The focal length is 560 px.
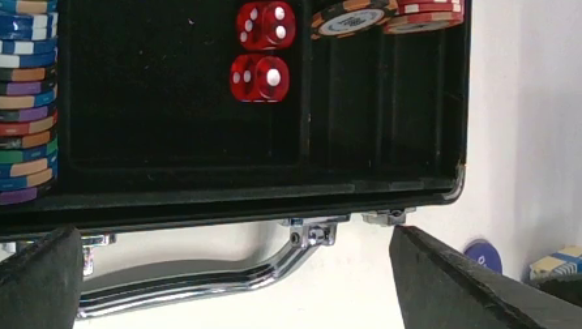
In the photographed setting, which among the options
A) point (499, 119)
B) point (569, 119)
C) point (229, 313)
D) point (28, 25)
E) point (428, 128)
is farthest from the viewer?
point (569, 119)

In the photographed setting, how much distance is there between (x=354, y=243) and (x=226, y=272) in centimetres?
8.2

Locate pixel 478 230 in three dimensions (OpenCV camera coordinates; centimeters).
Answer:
(11.7, 4.2, 36.3)

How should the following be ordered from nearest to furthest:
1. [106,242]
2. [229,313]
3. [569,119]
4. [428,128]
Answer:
[106,242], [229,313], [428,128], [569,119]

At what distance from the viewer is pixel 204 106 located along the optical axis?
0.220 m

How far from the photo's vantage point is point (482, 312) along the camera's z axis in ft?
0.317

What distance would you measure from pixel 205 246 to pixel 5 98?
11.3 cm

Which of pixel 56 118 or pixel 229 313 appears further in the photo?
pixel 229 313

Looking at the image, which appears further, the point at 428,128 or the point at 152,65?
the point at 428,128

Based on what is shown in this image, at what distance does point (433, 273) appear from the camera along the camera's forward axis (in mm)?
121

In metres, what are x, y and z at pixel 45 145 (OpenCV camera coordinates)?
(-0.068, -0.005, 0.149)

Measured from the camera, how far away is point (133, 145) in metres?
0.202

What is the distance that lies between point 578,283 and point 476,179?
0.296 ft

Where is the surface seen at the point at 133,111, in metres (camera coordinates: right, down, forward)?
(-0.058, -0.019, 0.201)

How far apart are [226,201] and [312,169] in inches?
2.08

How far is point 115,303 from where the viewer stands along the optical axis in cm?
19.8

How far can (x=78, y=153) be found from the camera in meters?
0.187

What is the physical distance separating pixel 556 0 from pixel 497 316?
381mm

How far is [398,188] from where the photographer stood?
9.71 inches

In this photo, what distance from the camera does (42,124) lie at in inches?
5.82

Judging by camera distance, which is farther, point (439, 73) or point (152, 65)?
point (439, 73)

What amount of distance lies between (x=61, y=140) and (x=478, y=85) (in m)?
0.266

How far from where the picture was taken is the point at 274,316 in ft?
0.848
